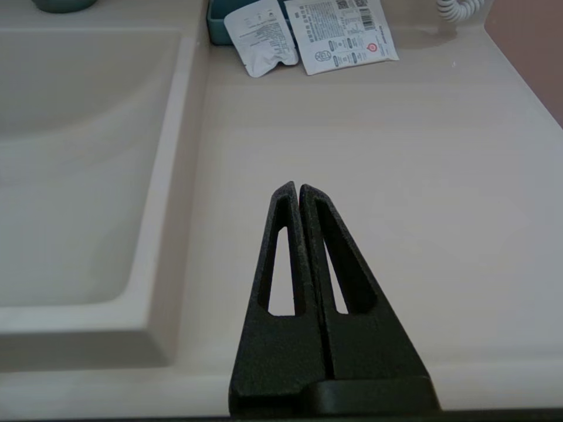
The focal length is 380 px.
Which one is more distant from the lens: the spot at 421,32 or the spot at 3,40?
The spot at 421,32
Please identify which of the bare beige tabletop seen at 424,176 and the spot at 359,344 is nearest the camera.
The spot at 359,344
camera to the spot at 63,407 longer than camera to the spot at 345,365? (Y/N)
Y
